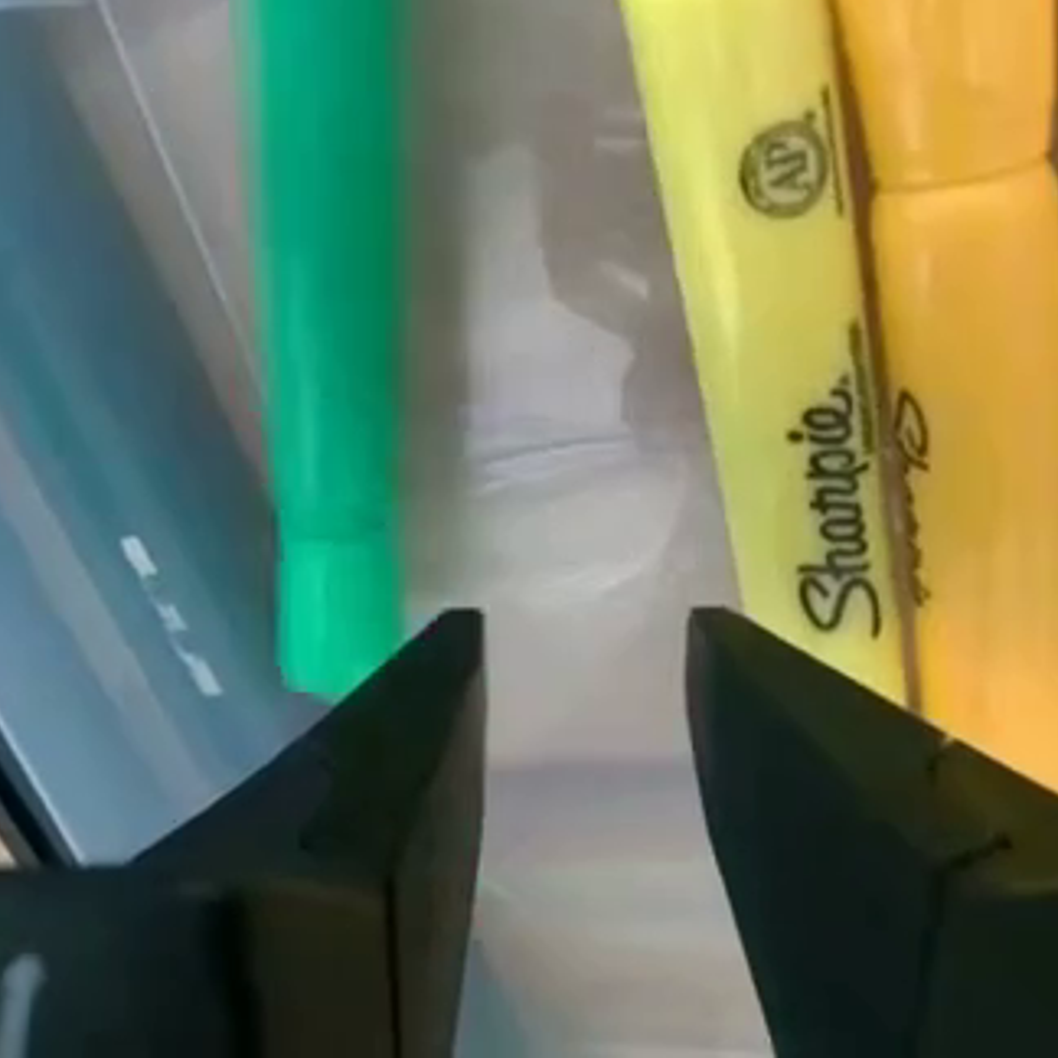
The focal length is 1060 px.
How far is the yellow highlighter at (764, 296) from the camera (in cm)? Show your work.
Actual span ≈ 1.6 cm
Endpoints: (688, 306), (860, 285)
Span in pixels = √((860 - 688)² + (306 - 285)²) = 173 px
Distance from the camera = focal length · actual span / span in pixels = 1060 · 1.6 / 173 = 9.8 cm
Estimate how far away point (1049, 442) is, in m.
0.101
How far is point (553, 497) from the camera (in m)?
0.145
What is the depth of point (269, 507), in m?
0.163
